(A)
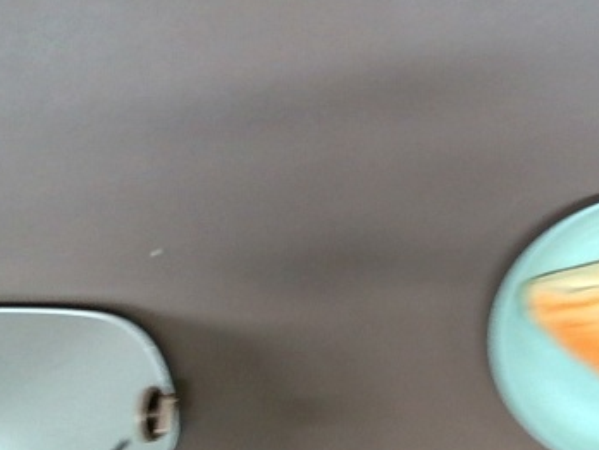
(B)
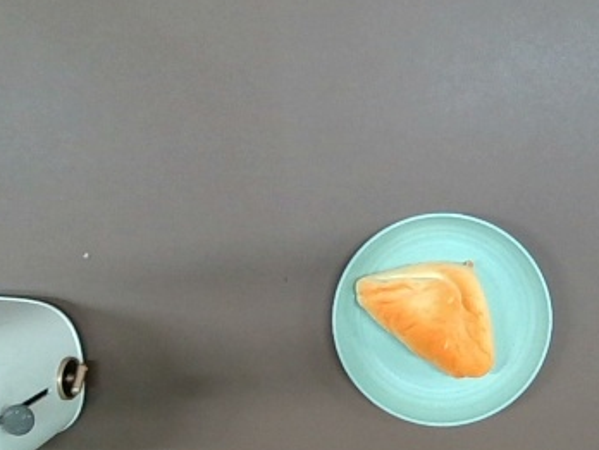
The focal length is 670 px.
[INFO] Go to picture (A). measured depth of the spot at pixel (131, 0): 44.2 cm.
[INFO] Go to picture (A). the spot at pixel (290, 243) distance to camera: 46.0 cm.
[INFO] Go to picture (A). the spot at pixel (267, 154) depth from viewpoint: 44.5 cm.
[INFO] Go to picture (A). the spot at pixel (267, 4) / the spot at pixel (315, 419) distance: 29.5 cm.
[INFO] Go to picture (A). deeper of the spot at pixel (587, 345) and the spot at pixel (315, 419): The spot at pixel (315, 419).
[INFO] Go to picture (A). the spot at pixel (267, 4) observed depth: 41.5 cm.
